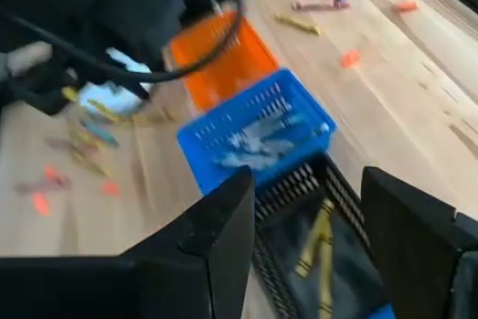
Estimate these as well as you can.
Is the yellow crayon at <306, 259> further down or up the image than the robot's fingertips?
In the image, the yellow crayon at <306, 259> appears further down.

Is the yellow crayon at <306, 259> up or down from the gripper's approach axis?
It's down in the gripper's frame.

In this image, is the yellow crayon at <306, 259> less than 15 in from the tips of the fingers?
yep

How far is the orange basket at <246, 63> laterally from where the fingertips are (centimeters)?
That's 6.0 cm left.

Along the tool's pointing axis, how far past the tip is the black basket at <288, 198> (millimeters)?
Roughly 234 mm.

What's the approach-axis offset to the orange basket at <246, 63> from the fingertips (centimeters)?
About 42.9 cm along the axis.

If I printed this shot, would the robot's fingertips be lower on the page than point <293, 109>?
Yep.

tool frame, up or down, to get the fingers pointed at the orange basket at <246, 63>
It's down in the gripper's frame.

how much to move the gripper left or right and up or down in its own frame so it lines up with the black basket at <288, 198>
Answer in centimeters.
Move 0.1 cm left and 15.7 cm down.

